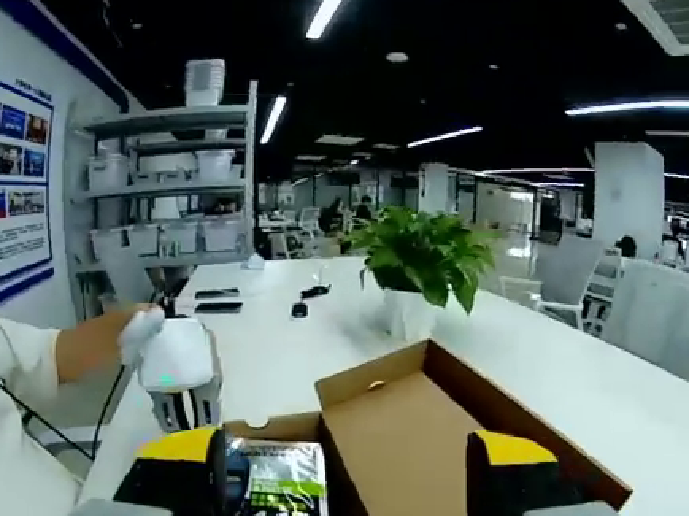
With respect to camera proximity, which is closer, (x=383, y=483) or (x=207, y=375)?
(x=383, y=483)

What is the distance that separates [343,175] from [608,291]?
4.422 meters

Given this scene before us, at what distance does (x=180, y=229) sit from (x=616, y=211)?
529.4cm

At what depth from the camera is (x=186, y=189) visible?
2310mm

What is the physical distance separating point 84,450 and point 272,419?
1.416 ft

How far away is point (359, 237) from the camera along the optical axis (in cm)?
84.4

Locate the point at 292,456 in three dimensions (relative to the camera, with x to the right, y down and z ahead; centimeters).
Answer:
(-5.6, 21.6, 31.6)

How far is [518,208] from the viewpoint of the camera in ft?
16.470

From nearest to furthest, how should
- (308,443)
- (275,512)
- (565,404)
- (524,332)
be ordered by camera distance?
(275,512), (308,443), (565,404), (524,332)

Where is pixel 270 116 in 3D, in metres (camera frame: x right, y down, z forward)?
(-0.993, -1.954, 4.224)

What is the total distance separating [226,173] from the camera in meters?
2.409

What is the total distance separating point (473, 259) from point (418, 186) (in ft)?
16.531

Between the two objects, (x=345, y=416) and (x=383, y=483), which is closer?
(x=383, y=483)

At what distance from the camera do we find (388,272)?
0.772 metres

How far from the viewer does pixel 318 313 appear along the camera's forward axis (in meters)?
1.005

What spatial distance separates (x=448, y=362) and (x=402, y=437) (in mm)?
104

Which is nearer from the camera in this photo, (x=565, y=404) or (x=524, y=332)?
(x=565, y=404)

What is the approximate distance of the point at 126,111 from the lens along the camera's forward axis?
2.876 m

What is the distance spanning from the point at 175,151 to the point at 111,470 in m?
3.515

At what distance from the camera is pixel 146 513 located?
0.161ft

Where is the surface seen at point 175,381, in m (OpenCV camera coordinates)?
(-0.147, 0.105, 0.249)

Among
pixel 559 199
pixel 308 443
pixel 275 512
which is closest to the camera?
pixel 275 512

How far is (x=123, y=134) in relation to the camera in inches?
90.73
